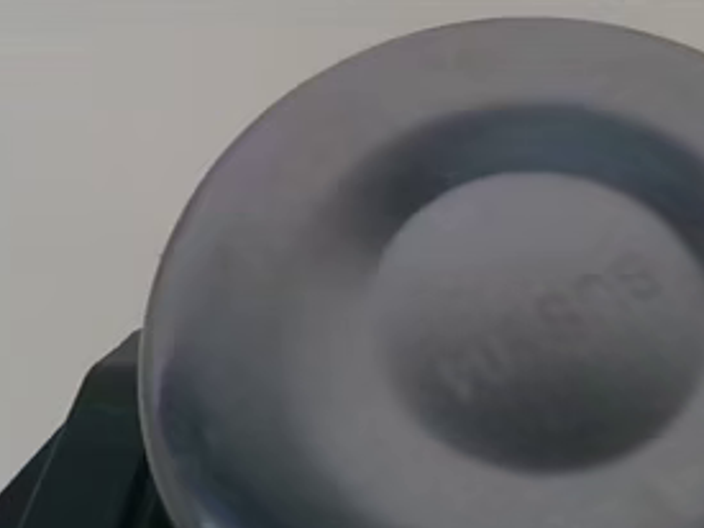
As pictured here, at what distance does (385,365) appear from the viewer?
0.198 feet

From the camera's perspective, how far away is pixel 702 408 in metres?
0.059

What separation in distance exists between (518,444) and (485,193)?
0.016 m

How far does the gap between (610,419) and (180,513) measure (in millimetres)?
26

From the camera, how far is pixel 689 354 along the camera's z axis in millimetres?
60

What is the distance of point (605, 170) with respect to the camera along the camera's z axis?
0.212 ft

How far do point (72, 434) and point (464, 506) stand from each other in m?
0.029

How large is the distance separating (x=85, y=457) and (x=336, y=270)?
2.2 centimetres

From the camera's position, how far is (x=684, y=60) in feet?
0.227

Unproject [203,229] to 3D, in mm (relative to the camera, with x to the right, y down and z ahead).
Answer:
(-9, -2, 66)

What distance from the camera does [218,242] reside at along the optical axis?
6.5 cm

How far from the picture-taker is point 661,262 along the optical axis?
0.203 ft

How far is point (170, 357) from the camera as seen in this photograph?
6.2cm

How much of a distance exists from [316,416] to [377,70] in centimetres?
2.6

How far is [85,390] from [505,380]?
0.032 metres

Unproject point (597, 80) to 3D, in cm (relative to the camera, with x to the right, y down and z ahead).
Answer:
(1.7, -1.2, 6.7)

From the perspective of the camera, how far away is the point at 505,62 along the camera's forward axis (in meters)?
0.069

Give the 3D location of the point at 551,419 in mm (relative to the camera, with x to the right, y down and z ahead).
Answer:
(12, 9, 59)
